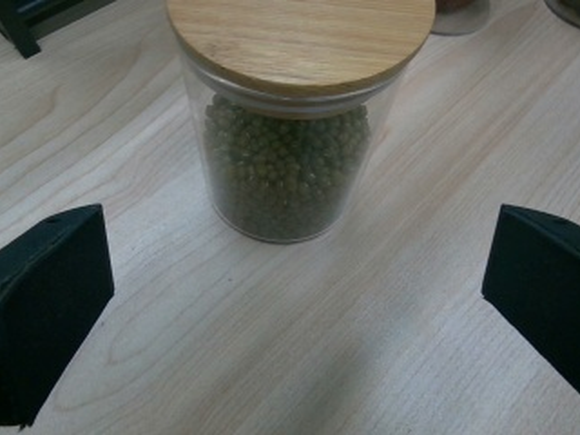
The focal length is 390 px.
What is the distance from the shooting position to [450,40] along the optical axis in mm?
219

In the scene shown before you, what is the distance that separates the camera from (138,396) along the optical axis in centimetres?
12.1

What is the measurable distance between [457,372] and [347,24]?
0.370ft

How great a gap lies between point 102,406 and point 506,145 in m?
0.193

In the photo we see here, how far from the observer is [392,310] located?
0.142 m

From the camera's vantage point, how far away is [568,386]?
0.134m

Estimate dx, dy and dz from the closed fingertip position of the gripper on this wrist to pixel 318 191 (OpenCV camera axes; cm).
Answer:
(0.6, -1.0, 1.2)

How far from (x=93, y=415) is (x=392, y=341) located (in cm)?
10.0

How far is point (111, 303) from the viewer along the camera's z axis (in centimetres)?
13.5

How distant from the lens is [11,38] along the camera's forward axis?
184 mm

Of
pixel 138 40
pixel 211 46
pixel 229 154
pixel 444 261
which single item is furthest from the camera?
pixel 138 40

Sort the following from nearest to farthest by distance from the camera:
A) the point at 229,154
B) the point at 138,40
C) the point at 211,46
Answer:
the point at 211,46 → the point at 229,154 → the point at 138,40

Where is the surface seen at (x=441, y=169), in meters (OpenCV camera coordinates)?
(0.065, -0.021, 0.175)

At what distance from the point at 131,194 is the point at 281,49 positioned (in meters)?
0.095

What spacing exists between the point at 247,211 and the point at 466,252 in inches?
3.40

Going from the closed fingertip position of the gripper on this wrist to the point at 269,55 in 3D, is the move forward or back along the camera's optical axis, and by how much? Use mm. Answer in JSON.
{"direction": "back", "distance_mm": 22}

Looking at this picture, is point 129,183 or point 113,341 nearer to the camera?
point 113,341

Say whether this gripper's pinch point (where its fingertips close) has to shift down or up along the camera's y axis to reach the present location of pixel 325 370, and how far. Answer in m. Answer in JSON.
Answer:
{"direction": "down", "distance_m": 0.048}

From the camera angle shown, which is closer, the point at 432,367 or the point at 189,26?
the point at 189,26

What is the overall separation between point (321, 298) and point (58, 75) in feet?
0.545

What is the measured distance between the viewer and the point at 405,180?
17.0 cm

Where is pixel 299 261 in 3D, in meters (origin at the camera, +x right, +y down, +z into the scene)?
(0.003, 0.017, 0.148)

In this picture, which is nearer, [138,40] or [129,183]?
[129,183]

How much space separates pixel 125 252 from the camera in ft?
0.472

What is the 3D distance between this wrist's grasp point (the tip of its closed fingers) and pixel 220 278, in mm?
46

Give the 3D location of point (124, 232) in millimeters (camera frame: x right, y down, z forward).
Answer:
(-64, 6, 148)

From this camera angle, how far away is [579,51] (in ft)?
0.724
